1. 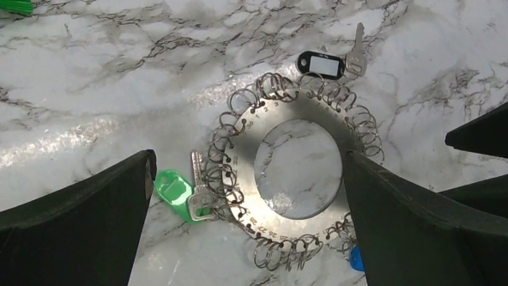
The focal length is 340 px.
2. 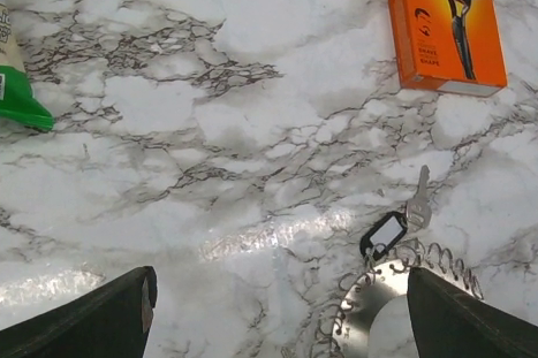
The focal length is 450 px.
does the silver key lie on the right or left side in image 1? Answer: right
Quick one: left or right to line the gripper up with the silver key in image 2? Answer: right
